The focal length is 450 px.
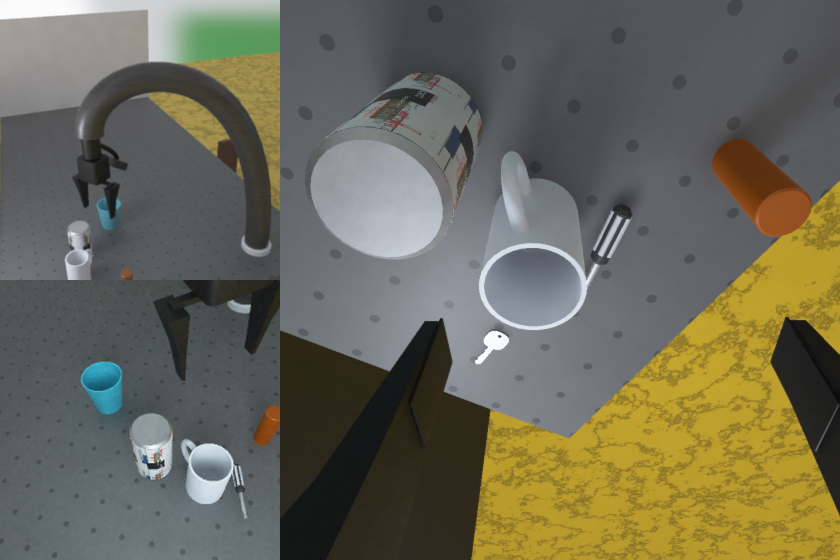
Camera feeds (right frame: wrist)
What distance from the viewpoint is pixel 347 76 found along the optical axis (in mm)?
284

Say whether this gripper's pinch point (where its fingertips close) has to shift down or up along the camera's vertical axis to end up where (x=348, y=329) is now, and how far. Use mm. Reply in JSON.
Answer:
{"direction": "down", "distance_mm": 28}

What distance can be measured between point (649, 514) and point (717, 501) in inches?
11.05

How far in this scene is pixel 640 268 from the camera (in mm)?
374

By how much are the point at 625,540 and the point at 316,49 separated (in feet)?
7.18

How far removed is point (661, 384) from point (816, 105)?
118.6 cm

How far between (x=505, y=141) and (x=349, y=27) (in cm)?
11.3

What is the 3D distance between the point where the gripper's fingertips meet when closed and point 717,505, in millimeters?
2023

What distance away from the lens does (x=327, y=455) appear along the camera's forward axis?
60.8 cm

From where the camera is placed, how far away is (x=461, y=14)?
0.872 ft

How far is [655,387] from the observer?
4.589ft

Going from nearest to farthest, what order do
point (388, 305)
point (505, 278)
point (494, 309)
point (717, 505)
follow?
point (494, 309) → point (505, 278) → point (388, 305) → point (717, 505)

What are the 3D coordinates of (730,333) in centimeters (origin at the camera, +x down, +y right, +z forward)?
(15.3, 48.6, 127.3)

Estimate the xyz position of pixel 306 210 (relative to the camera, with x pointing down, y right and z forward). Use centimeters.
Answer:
(-5.2, -19.1, 33.7)

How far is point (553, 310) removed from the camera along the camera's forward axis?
0.30m

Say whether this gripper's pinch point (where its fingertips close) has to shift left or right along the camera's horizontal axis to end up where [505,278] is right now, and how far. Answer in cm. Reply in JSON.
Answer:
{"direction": "left", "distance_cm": 5.3}

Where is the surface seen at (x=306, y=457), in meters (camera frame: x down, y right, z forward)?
(0.235, -0.336, 0.592)

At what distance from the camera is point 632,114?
30.1 centimetres

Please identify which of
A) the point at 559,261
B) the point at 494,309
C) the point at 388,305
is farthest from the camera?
the point at 388,305

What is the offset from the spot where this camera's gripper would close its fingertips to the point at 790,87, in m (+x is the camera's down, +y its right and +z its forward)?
(-0.144, 0.137, 0.167)

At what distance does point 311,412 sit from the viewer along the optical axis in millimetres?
637

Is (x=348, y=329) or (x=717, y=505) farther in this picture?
(x=717, y=505)

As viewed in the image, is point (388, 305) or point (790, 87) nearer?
point (790, 87)

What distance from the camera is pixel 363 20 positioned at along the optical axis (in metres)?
0.27

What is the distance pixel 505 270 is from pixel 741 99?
0.20 meters

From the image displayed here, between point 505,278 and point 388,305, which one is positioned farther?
point 388,305

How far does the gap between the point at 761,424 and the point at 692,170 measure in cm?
144.9
